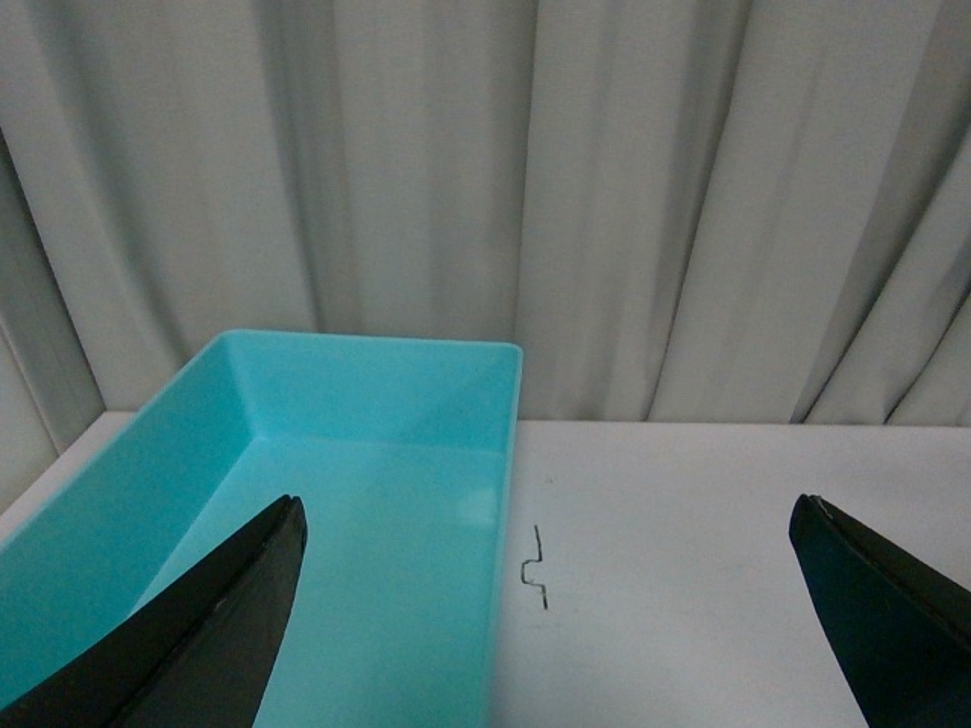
With depth held fixed, what translation aligns the gripper with the turquoise bin at (184, 502)?
1. right: 0.22 metres / down: 0.22 metres
2. left: 0.22 metres / up: 0.22 metres
3. right: 0.22 metres / up: 0.22 metres
4. left: 0.22 metres / down: 0.22 metres
Answer: 4
how far do I still have to push forward to be even with the turquoise bin at (184, 502)
1. 0.10 metres
2. 0.16 metres
3. 0.06 metres
4. 0.25 metres
Answer: 4
